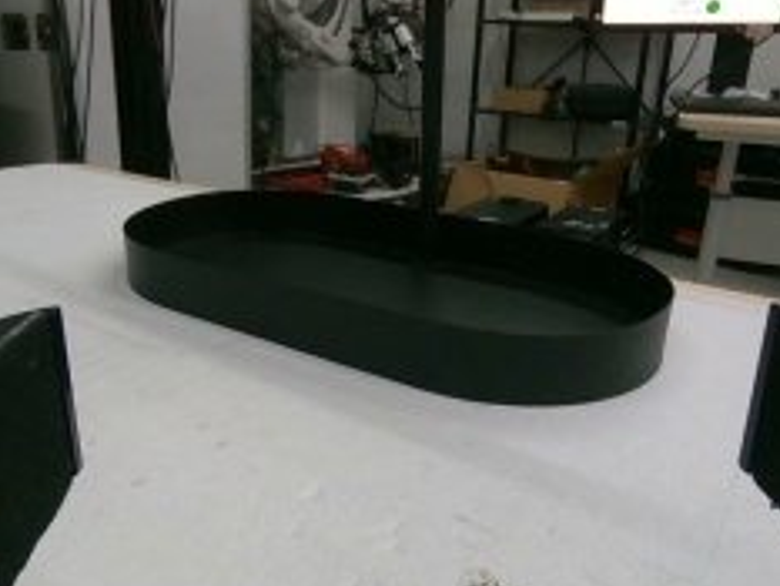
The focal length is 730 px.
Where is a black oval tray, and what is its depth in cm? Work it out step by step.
Position in the image: (520, 316)
Endpoints: (128, 248), (662, 343)
Size in the image = sqrt((662 - 128)^2 + (343 - 248)^2) = 542 px
Real size: about 25.3 cm
Distance from the camera = focal length * real size / size in the image = 730 * 25.3 / 542 = 34.1 cm
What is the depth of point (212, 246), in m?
0.47
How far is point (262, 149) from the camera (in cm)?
337.0
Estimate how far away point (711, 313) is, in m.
0.38
